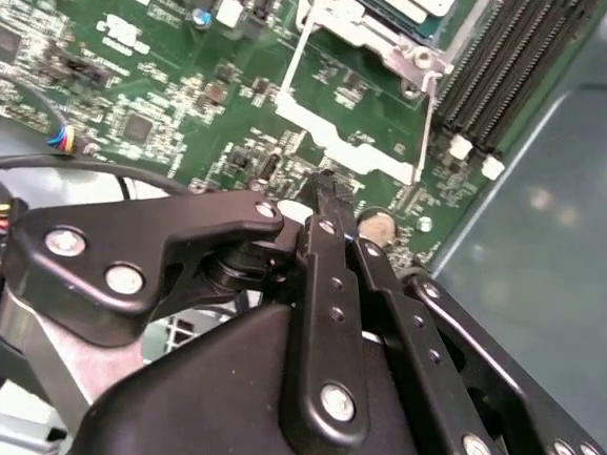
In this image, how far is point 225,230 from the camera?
0.101 metres

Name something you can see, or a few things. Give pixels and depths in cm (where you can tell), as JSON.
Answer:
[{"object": "motherboard", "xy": [169, 109], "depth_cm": 17.9}, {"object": "thin wire locking lever", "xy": [292, 63]}]

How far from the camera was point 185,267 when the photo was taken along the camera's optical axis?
0.326ft

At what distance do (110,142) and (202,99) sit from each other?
45 mm

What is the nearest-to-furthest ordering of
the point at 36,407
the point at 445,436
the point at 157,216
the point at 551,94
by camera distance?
the point at 445,436 < the point at 157,216 < the point at 36,407 < the point at 551,94

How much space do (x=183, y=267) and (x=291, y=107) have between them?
0.235 ft

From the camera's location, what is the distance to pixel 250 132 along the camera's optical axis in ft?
0.619

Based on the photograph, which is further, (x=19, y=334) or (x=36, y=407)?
(x=36, y=407)

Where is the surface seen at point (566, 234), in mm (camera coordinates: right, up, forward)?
(104, -3, 166)

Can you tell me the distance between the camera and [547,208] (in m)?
0.180

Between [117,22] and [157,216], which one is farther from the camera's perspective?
[117,22]

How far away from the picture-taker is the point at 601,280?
0.482 ft

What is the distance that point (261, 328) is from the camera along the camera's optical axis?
0.082 meters

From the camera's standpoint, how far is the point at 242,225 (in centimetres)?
10.6

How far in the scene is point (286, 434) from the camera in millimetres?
63

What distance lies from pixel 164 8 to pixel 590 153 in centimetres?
18.4

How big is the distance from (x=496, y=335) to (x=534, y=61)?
5.03 inches

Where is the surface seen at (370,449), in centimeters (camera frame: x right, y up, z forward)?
(1.1, -3.6, 6.8)
